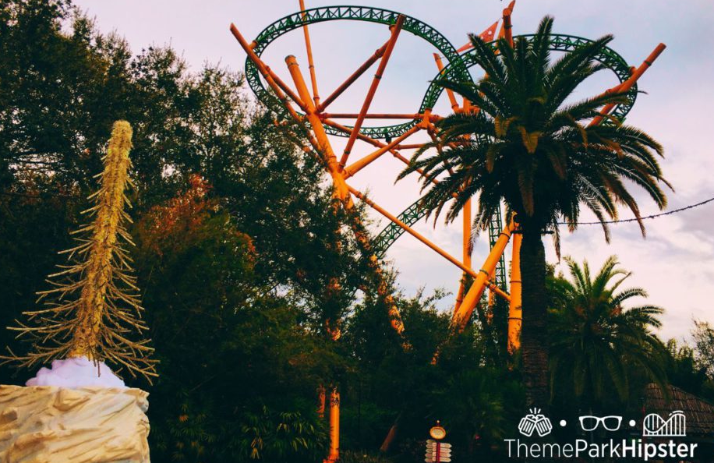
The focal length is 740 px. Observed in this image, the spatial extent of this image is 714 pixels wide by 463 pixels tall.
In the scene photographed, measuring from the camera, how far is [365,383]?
2551cm

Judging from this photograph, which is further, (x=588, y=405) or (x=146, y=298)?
(x=588, y=405)

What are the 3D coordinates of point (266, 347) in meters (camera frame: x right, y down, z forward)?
(-2.03, 2.59, 16.50)

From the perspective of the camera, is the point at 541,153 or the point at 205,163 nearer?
the point at 541,153

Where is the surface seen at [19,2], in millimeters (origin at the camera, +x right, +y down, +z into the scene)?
(-8769, -5938, 19045)

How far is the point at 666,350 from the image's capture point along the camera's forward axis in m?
26.4

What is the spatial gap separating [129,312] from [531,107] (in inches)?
372

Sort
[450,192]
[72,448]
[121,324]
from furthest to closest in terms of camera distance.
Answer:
[450,192], [121,324], [72,448]

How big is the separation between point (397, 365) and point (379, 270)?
136 inches

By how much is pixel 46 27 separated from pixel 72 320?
1291cm

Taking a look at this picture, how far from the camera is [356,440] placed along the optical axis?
30.3 metres

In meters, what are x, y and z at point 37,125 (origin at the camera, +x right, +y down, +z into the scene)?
(-7.59, -2.53, 17.47)

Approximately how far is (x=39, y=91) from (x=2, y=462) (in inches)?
540

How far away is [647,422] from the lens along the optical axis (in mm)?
25534

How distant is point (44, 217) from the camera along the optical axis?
52.6ft

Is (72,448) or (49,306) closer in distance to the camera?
(72,448)

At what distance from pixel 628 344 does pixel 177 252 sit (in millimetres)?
15611

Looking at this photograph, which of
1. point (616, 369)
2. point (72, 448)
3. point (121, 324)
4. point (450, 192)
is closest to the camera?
point (72, 448)

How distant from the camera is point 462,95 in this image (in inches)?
695

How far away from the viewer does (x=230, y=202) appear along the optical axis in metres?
24.9

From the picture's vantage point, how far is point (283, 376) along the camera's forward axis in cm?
1657

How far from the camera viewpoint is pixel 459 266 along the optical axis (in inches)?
1101

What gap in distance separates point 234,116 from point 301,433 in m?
13.1
